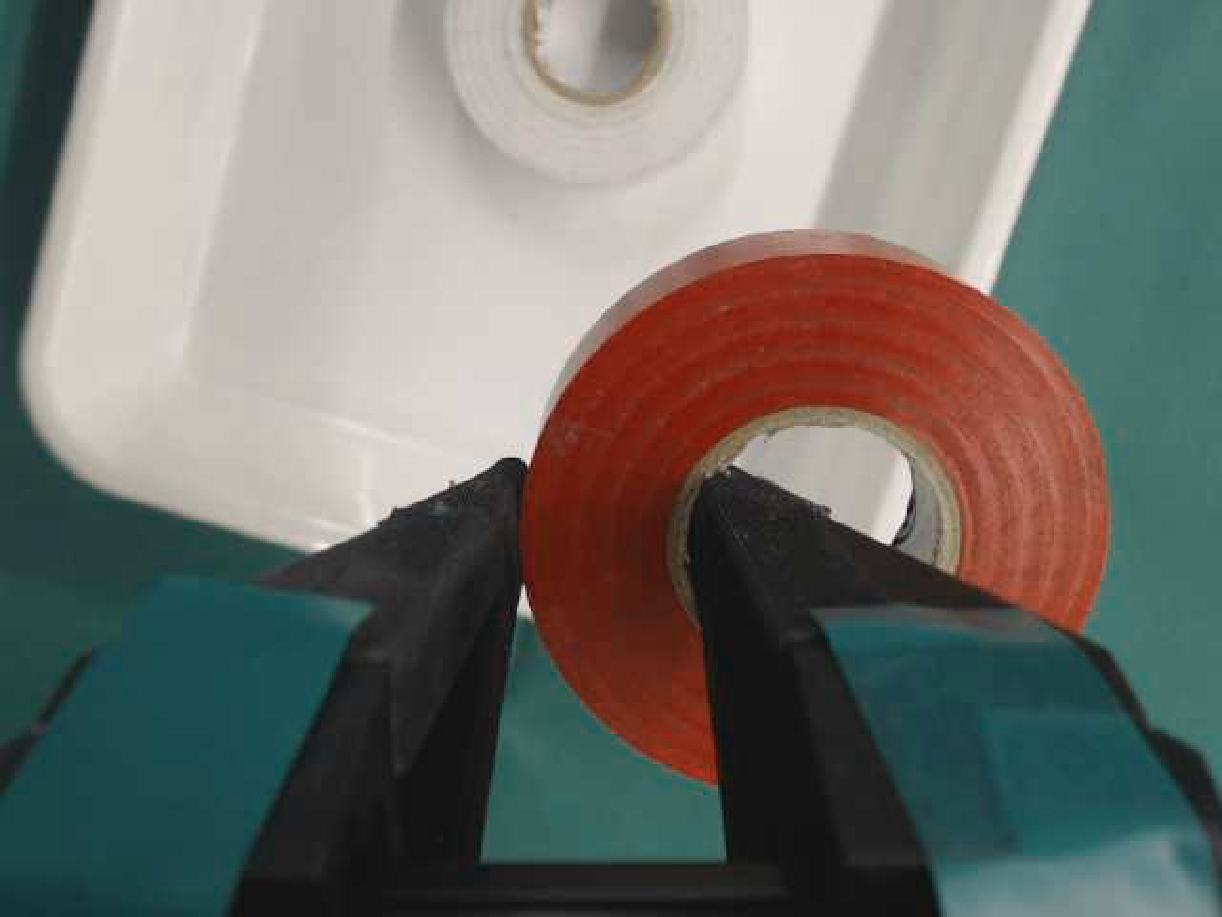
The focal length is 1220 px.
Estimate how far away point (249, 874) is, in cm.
6.8
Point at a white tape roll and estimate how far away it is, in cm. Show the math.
Location: (569, 132)
Edge pixels: (459, 91), (732, 91)
Size in the image = 732 − 459 = 273 px
Physical size ≈ 6.8 cm
Depth = focal length × physical size ÷ size in the image = 1220 × 6.8 ÷ 273 = 30.4 cm
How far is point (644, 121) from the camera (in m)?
0.302
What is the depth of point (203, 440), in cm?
32.6
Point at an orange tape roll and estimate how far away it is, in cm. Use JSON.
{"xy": [778, 329], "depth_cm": 14.0}
